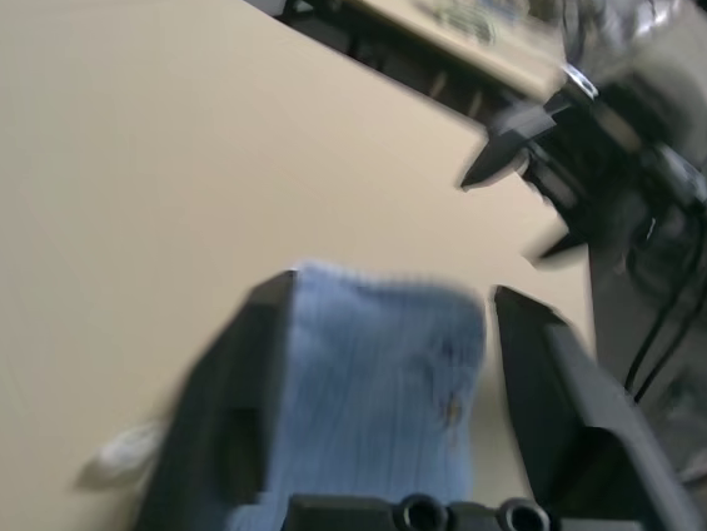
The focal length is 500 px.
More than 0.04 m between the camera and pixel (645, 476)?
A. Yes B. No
A. Yes
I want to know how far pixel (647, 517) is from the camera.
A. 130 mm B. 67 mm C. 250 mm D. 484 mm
B. 67 mm
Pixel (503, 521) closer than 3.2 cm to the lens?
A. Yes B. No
B. No
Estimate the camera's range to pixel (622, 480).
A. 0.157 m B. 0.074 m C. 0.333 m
B. 0.074 m
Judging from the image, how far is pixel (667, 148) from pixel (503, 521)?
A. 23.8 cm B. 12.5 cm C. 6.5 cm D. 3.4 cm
A. 23.8 cm
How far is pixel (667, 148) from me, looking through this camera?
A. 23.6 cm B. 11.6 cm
A. 23.6 cm
